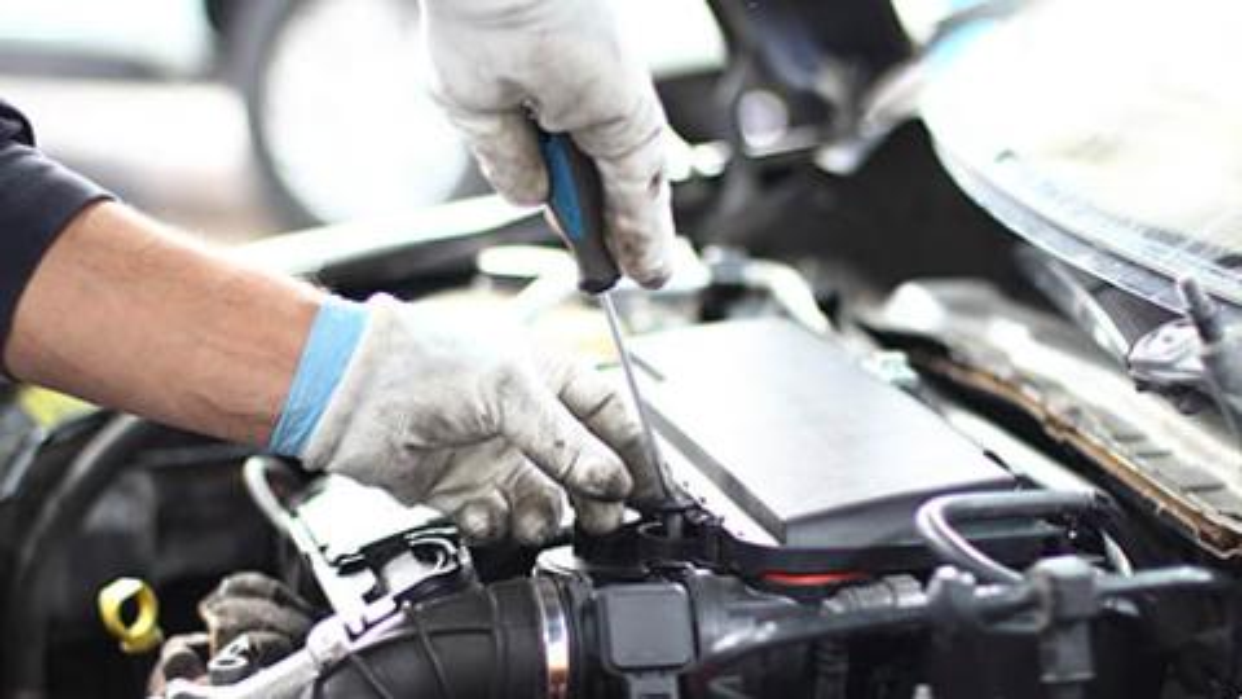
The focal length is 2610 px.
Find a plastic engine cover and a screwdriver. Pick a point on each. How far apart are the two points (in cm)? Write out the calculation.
Plastic engine cover: pixel (800, 433), depth ≈ 127.2 cm
Screwdriver: pixel (599, 275), depth ≈ 127.9 cm
Offset across the image ≈ 12.5 cm
Depth offset = 127.9 − 127.2 = 0.7 cm
Distance = √(offset across the image² + depth offset²) = √(12.5² + 0.7²) = 12.5 cm
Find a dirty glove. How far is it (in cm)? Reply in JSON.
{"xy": [461, 420], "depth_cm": 123.3}
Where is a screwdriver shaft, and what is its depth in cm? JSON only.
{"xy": [637, 397], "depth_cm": 126.0}
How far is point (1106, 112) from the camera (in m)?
1.458
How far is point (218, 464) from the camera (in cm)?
157.8
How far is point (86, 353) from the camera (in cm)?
125.4
